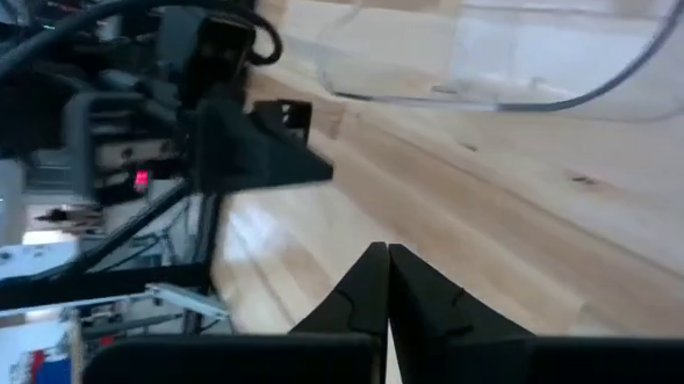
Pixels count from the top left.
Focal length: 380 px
The spot at pixel (257, 187) or the spot at pixel (153, 214), which one's closer?
the spot at pixel (257, 187)
The spot at pixel (4, 360) or the spot at pixel (497, 71): which one is farther away from the camera?
the spot at pixel (4, 360)
What's the camera's distance to the spot at pixel (96, 114)? In cm, please.
18.5 cm
